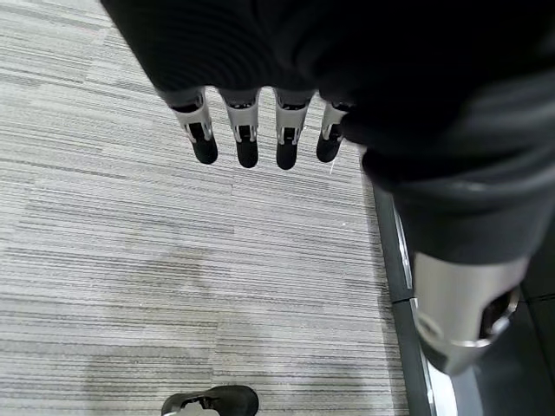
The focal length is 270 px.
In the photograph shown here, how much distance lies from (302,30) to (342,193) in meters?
0.837

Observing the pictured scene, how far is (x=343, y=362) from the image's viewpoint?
2.112 ft

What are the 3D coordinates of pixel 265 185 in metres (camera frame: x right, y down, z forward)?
(-0.051, -0.112, 0.793)

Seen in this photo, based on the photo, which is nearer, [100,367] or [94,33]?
[100,367]

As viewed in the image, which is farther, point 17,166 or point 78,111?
point 78,111

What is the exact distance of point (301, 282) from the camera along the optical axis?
2.281 feet

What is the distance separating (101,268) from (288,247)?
431 mm

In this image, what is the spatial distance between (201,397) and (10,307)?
40.5cm

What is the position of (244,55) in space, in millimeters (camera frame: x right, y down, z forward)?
(-9, -41, 66)

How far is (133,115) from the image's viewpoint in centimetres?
78.2

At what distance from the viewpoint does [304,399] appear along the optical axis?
0.589 metres

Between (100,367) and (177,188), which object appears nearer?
(100,367)

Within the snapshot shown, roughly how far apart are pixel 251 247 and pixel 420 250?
643mm

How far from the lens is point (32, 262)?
55.8 cm

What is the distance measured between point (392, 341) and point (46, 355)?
0.747m

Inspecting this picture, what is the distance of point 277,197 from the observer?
78.8 centimetres

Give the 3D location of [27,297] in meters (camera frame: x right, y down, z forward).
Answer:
(-0.501, 0.144, 0.530)

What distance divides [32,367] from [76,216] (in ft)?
1.009

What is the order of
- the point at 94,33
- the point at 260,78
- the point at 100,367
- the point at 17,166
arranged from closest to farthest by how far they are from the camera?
1. the point at 260,78
2. the point at 100,367
3. the point at 17,166
4. the point at 94,33

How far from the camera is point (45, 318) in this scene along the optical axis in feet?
1.718

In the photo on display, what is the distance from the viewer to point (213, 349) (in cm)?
57.9

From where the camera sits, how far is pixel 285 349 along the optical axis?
0.618 metres

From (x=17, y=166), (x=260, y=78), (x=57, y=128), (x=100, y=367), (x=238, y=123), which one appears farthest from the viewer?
(x=57, y=128)
